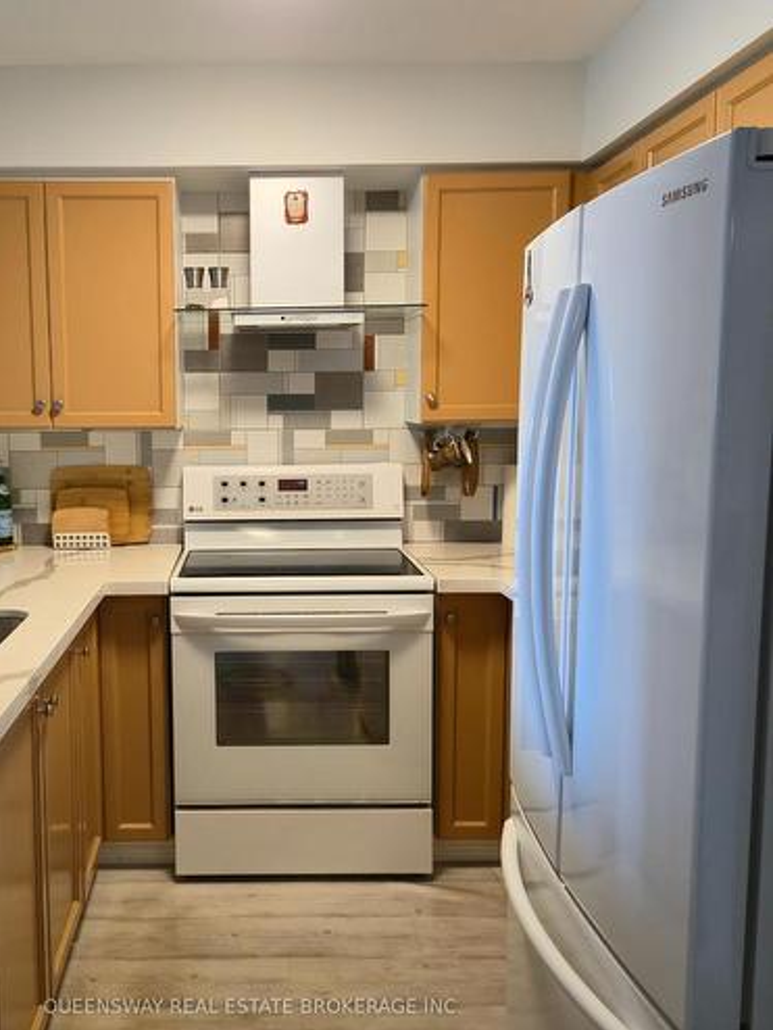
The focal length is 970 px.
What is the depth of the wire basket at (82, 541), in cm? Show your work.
Endpoints: (52, 542), (111, 541)
Actual size ≈ 20.3 cm
Size in pixels = √((111 - 52)² + (542 - 541)²) = 59 px
Distance = focal length · actual size / size in pixels = 970 · 20.3 / 59 = 333.7 cm
